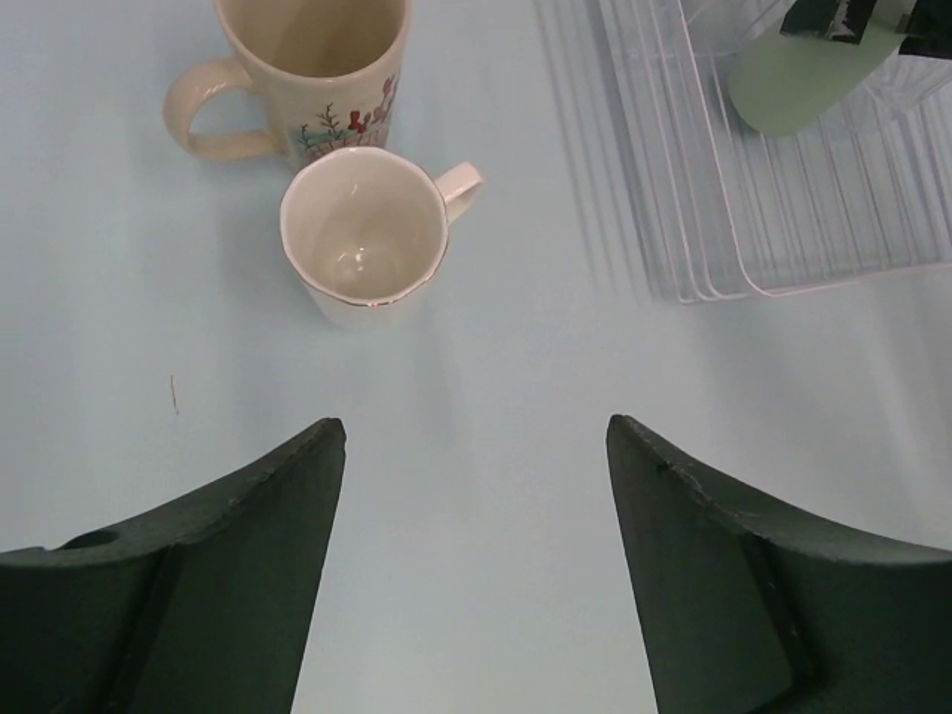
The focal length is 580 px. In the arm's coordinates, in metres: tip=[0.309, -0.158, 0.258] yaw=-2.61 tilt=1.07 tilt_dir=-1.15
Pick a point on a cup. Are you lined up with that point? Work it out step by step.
Cup: at (322, 60)
Where the gripper would land if it went straight down: (409, 453)
Gap right in the picture ~ -0.063 m
Gap up in the picture ~ 0.244 m
Picture right, in the arm's axes = (cos(yaw), sin(yaw)) = (cos(-2.61), sin(-2.61)) = (-0.862, -0.507)
Picture up, in the arm's axes = (-sin(yaw), cos(yaw)) = (0.507, -0.862)
Move = gap right * picture right + gap up * picture up = -0.063 * (-0.862, -0.507) + 0.244 * (0.507, -0.862) = (0.178, -0.178) m
Goal = tip + move = (0.309, -0.158) + (0.178, -0.178) = (0.487, -0.336) m
Length of the move = sqrt(0.178**2 + (-0.178)**2) = 0.252 m
Lined up (within 0.02 m)? 0.252 >= 0.02, so no
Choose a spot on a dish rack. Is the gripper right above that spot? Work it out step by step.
Dish rack: at (745, 211)
Where the gripper would land if it went straight down: (409, 453)
Gap right in the picture ~ 0.265 m
Gap up in the picture ~ 0.190 m
Picture right, in the arm's axes = (cos(yaw), sin(yaw)) = (cos(-2.61), sin(-2.61)) = (-0.862, -0.507)
Picture up, in the arm's axes = (-sin(yaw), cos(yaw)) = (0.507, -0.862)
Move = gap right * picture right + gap up * picture up = 0.265 * (-0.862, -0.507) + 0.190 * (0.507, -0.862) = (-0.132, -0.298) m
Goal = tip + move = (0.309, -0.158) + (-0.132, -0.298) = (0.177, -0.456) m
Length of the move = sqrt((-0.132)**2 + (-0.298)**2) = 0.326 m
Lined up (within 0.02 m)? 0.326 >= 0.02, so no
